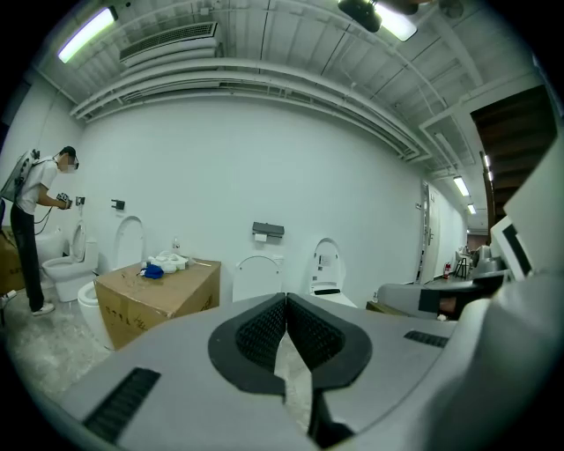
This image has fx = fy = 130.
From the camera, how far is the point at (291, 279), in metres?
1.313 m.
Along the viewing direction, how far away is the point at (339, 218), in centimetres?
141.9 cm.
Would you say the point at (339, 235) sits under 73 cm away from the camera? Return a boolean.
False
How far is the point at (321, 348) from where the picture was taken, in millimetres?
61 mm.
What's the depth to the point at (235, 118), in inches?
47.7 in.
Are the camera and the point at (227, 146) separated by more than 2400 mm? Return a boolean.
False
